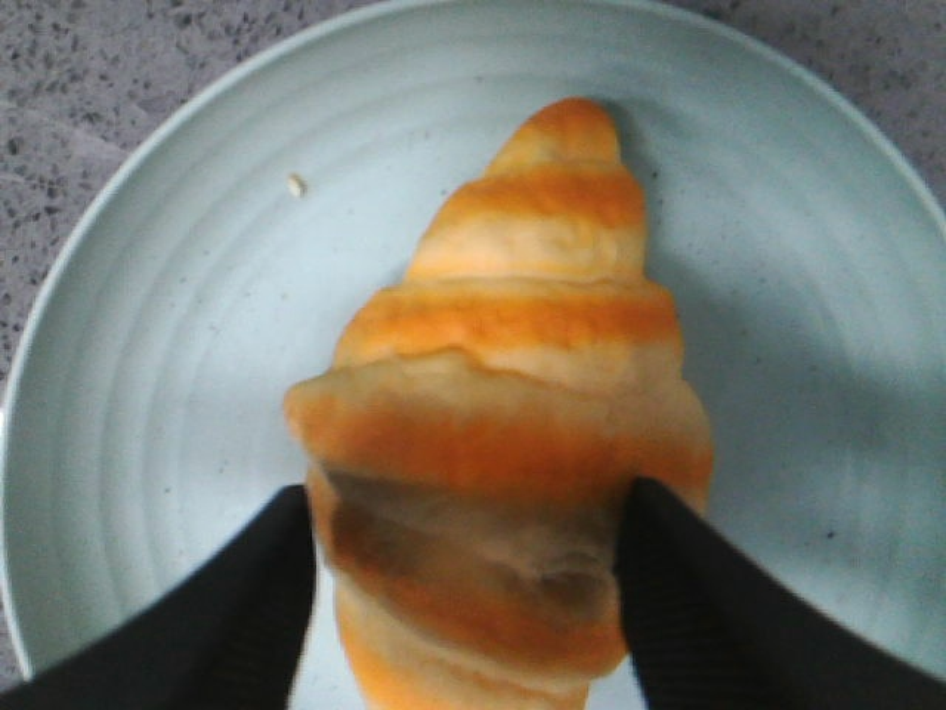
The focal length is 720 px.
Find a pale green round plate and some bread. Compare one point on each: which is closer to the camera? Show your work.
Pale green round plate: at (204, 287), depth ≈ 15.6 cm
Bread: at (497, 395), depth ≈ 12.0 cm
Compare the depths: 12.0 < 15.6
Answer: bread
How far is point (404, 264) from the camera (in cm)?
16.3
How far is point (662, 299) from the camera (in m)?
0.14
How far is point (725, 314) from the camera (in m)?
0.17
